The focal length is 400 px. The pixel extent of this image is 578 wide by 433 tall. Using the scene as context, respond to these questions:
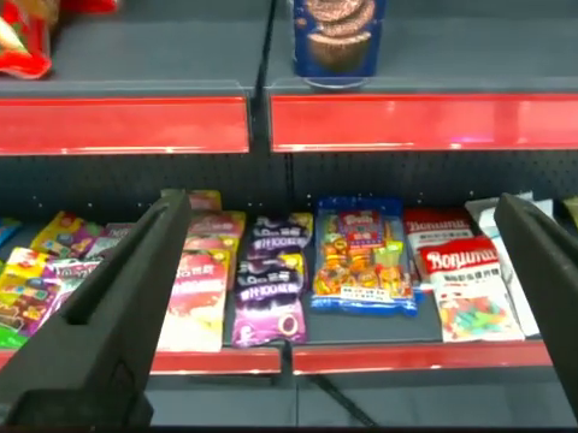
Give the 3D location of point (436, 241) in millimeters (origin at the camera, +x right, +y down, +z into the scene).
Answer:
(257, 44, 675)

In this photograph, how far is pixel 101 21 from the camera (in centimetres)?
40.9

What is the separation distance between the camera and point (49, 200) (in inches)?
31.41

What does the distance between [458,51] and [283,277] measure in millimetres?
438

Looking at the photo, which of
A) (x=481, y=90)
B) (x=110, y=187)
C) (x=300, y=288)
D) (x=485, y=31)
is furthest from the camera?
(x=110, y=187)

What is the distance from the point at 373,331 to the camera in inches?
23.41

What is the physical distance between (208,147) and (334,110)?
0.319ft

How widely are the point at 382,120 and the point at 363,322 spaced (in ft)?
1.304

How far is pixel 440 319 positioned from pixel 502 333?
0.093 m

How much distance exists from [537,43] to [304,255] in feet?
1.530

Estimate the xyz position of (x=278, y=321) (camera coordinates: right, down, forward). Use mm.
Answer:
(-15, 161, 603)

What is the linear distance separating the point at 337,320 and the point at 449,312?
0.571 feet

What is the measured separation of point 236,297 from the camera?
64.3 centimetres

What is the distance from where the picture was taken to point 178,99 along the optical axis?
0.297 m

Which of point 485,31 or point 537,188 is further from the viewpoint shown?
point 537,188

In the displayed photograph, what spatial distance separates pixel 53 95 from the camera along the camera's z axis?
305 mm

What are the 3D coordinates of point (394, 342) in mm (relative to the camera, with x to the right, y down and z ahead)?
(158, 189, 583)

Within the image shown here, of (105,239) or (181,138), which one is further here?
(105,239)

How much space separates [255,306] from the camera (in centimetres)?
62.3

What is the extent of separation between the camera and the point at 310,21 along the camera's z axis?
0.263 m

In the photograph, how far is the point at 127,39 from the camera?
1.223ft

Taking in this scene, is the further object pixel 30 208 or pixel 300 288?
pixel 30 208

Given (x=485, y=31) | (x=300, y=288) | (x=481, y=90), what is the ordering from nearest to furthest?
(x=481, y=90)
(x=485, y=31)
(x=300, y=288)
